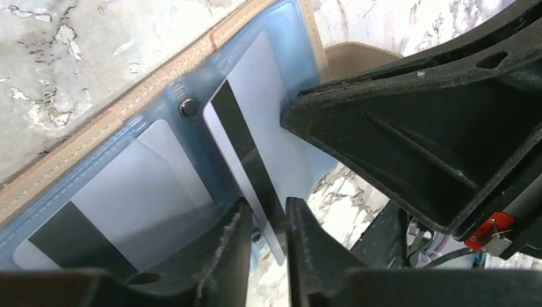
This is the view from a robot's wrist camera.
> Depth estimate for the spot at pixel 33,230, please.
About 3.9 in.
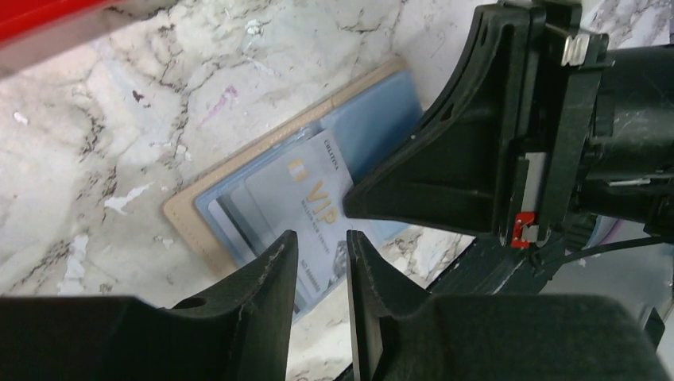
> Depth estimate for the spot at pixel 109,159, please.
About 5.6 in.
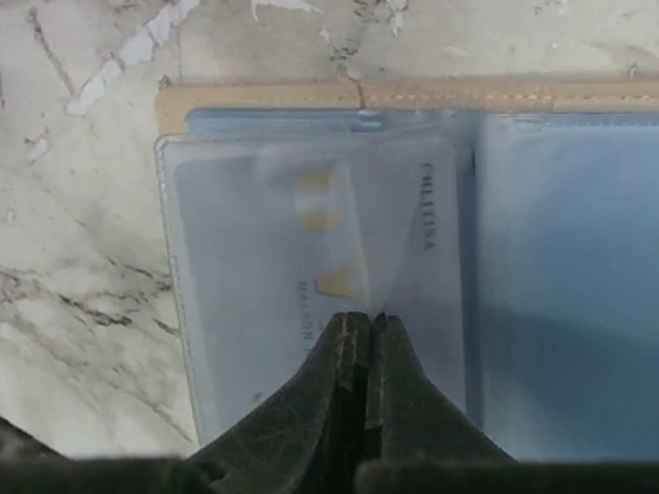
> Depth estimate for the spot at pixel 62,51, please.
About 8.2 in.
